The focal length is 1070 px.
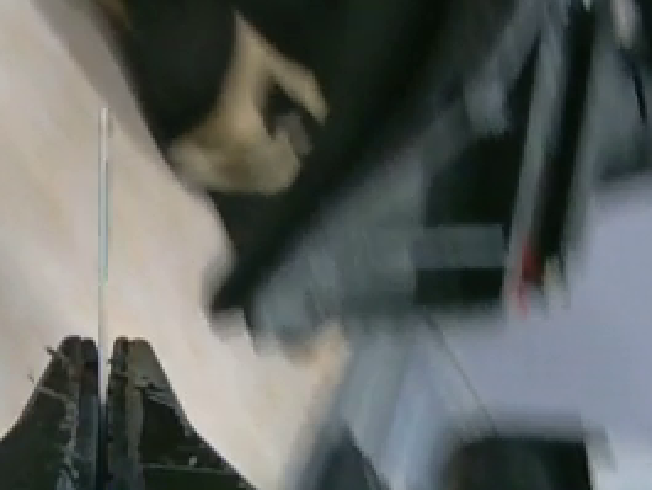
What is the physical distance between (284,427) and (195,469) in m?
0.530

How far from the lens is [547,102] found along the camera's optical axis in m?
0.307

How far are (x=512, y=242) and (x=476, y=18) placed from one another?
6.3 centimetres

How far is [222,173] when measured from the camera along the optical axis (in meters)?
0.621

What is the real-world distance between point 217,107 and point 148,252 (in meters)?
0.090

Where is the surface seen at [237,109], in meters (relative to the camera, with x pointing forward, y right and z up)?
(0.586, -0.050, 0.074)

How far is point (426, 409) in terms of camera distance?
797mm

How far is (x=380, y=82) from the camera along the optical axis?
0.318 meters

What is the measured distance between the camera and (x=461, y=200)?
310mm

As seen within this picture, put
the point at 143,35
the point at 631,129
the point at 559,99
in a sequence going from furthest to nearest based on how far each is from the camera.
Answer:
1. the point at 143,35
2. the point at 631,129
3. the point at 559,99

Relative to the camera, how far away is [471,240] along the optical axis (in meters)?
0.313

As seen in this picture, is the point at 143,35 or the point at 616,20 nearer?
the point at 616,20

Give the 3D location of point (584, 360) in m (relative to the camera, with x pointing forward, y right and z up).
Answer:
(0.871, 0.191, -0.088)

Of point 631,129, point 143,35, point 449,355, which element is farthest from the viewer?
point 449,355

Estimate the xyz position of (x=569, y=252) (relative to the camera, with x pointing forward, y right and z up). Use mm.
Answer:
(320, 66, -2)

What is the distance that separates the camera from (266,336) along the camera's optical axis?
11.10 inches

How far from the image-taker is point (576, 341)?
0.865 metres

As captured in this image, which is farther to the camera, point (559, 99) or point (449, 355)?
point (449, 355)

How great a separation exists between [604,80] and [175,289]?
312 millimetres

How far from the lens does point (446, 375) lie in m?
0.862

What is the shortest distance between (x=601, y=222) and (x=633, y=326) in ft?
0.289

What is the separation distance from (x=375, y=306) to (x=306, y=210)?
0.106 feet
